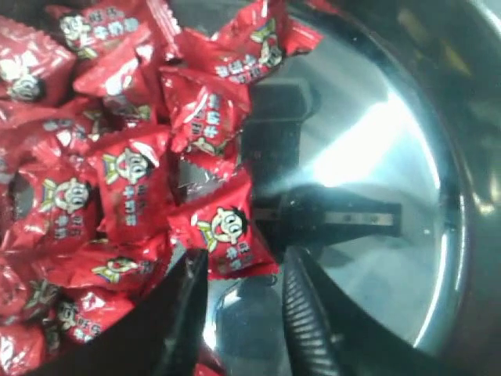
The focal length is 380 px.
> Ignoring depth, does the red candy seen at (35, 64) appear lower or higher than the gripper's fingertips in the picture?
higher
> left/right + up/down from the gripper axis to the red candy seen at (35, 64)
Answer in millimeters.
left 61; up 62
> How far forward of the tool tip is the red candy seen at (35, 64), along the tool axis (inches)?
0.7
